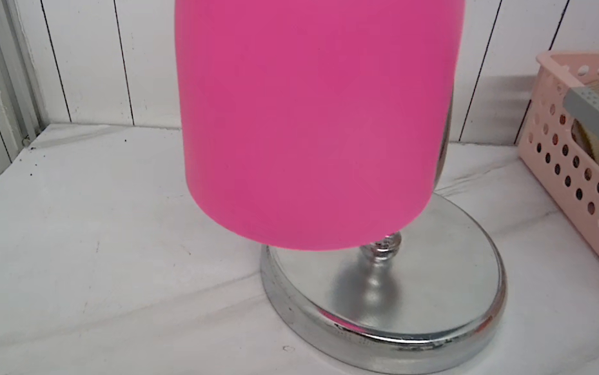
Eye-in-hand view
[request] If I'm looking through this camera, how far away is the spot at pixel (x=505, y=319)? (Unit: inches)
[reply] 10.7 inches
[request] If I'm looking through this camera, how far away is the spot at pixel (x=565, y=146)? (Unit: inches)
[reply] 14.0 inches
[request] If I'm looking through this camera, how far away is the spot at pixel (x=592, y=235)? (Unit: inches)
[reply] 12.8 inches
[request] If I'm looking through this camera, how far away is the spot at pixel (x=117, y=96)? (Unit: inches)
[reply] 17.6 inches
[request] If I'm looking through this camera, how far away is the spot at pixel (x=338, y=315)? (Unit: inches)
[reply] 9.2 inches
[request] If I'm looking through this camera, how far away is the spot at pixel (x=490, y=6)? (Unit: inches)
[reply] 16.1 inches
